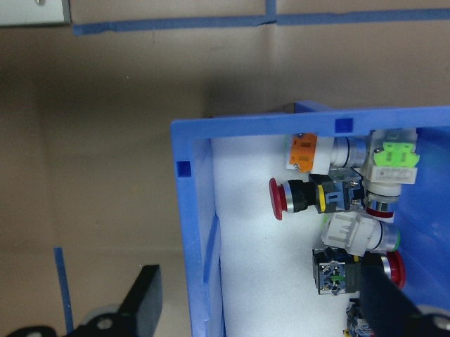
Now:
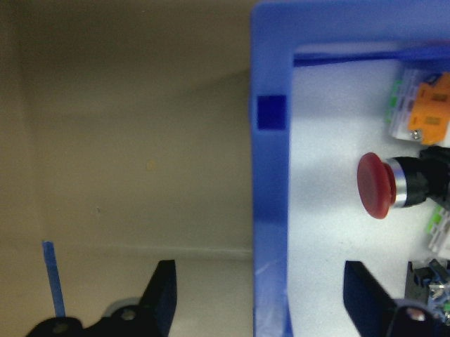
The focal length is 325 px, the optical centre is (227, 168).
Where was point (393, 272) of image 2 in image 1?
[303, 257]
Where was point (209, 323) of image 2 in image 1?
[180, 304]
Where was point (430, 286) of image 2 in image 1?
[320, 263]
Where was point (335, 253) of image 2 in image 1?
[261, 246]
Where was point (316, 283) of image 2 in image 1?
[252, 268]
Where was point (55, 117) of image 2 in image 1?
[63, 157]
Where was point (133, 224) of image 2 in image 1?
[121, 231]
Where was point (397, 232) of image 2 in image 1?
[301, 229]
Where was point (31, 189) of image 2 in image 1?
[46, 209]
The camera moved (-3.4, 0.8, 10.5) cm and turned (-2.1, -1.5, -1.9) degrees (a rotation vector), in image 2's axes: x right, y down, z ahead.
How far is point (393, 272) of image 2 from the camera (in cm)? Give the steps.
Same point in image 1: (303, 257)
Lens distortion: small
With the camera's turn undone = (303, 257) rotated by (2.1, 1.5, 1.9) degrees = (308, 247)
Disparity in x = 308 - 393 = -85 px
Pixels from centre = 308 - 227 = 81 px
Depth = (focal length · move right - pixels from centre · move ahead) / disparity = (325 · (-3.4) - 81 · 10.5) / (-85) = (-1105 - 850.5) / (-85) = -1955.5 / (-85) = 23.0 cm
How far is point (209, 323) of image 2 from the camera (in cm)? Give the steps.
Same point in image 1: (180, 304)
Lens distortion: small
With the camera's turn undone = (180, 304) rotated by (2.1, 1.5, 1.9) degrees = (185, 288)
Disparity in y = 288 - 323 = -35 px
Pixels from centre = 288 - 168 = 120 px
Depth = (focal length · move down - pixels from centre · move ahead) / disparity = (325 · 0.8 - 120 · 10.5) / (-35) = (260 - 1260) / (-35) = -1000 / (-35) = 28.6 cm
